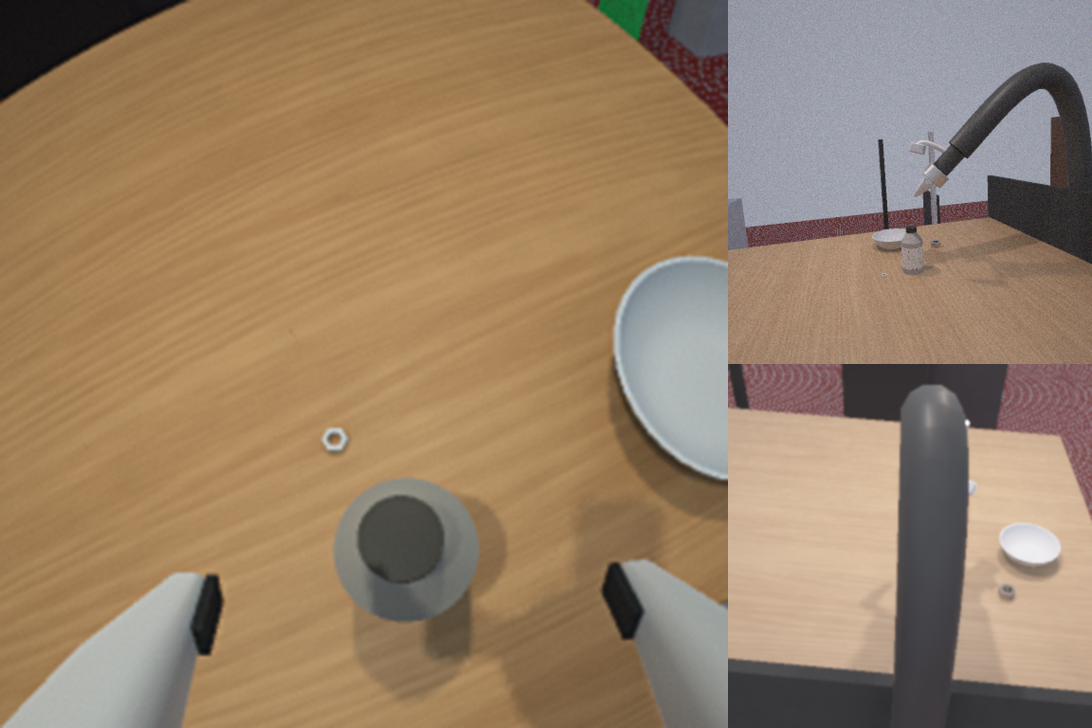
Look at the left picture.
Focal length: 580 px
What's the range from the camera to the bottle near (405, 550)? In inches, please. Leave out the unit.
7.3
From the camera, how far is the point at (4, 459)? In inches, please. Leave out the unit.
14.2
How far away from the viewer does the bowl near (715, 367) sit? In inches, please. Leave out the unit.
12.7
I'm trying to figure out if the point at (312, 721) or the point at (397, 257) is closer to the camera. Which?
point at (312, 721)
